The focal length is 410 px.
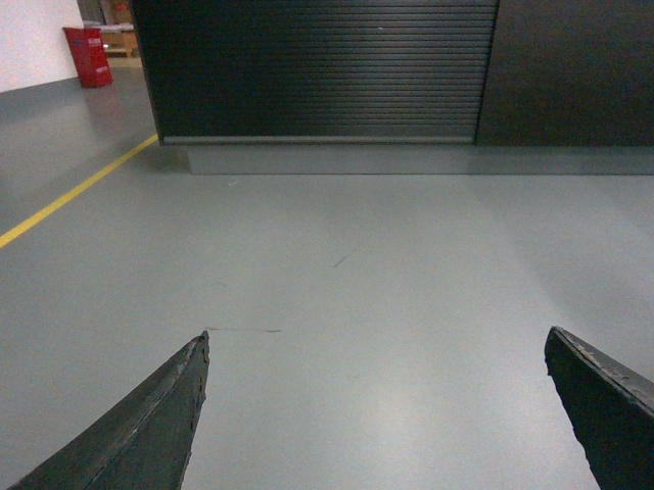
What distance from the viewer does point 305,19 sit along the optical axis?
1.513 meters

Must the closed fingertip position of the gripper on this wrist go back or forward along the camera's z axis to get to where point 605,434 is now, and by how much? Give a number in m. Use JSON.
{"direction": "back", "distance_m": 0.021}

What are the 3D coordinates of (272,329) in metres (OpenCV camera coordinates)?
(-0.153, 0.183, 0.989)

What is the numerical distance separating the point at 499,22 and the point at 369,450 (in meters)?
1.513

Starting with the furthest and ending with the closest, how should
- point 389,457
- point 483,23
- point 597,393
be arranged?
point 483,23 → point 389,457 → point 597,393

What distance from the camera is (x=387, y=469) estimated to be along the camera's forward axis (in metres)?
0.693

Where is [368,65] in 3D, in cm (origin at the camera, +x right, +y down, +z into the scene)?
(12.6, -73.0, 158.5)

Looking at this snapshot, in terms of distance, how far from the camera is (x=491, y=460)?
703mm

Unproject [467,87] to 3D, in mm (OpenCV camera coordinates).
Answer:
(518, -657, 1609)

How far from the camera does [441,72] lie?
5.210 feet

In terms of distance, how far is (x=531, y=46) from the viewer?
151.7cm

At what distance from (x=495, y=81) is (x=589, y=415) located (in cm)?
174.7

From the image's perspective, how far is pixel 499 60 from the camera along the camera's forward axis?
154.6 cm

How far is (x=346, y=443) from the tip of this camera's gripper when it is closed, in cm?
70.7

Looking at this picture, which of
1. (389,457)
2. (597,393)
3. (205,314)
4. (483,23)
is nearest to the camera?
(597,393)

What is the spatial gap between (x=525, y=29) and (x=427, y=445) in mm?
1489

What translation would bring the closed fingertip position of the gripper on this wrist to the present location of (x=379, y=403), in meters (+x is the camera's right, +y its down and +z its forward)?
(0.077, 0.274, 0.705)

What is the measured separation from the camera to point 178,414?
8.4cm

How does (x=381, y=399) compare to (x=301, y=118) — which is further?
(x=301, y=118)

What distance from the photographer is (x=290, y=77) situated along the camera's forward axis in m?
1.613

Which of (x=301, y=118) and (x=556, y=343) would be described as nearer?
(x=556, y=343)

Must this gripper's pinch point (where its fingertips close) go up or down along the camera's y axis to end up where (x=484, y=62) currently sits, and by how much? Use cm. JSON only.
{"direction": "up", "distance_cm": 75.7}

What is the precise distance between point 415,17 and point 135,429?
1.722 meters

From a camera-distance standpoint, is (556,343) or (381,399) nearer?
(556,343)

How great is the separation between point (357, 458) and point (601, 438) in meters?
0.703

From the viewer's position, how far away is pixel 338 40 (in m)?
1.545

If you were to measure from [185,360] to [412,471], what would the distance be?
71.2 centimetres
